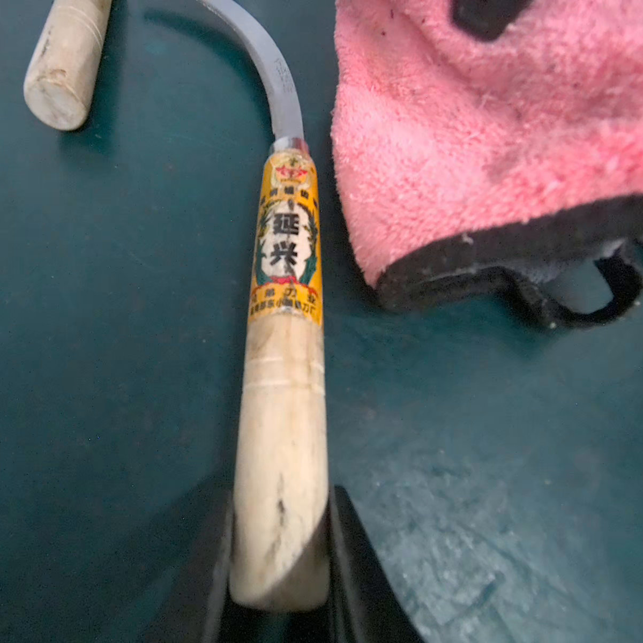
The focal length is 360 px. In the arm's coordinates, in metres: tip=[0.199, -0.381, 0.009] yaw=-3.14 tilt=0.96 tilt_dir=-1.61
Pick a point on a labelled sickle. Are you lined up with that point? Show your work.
Labelled sickle: at (283, 424)
Going straight down, the gripper lands at: (279, 517)
Error right in the image ≈ 0.000 m
Error up in the image ≈ 0.016 m
Image right, in the arm's axes = (cos(yaw), sin(yaw)) = (cos(-3.14), sin(-3.14)) = (-1.000, -0.002)
Image up, in the arm's axes = (-sin(yaw), cos(yaw)) = (0.002, -1.000)
Move = error right × image right + error up × image up = 0.000 × (-1.000, -0.002) + 0.016 × (0.002, -1.000) = (0.000, -0.016) m
Target = tip + move = (0.199, -0.381) + (0.000, -0.016) = (0.199, -0.397) m
Distance to move = √(0.000² + (-0.016)²) = 0.016 m
Lined up (within 0.02 m)? 0.016 < 0.02, so yes
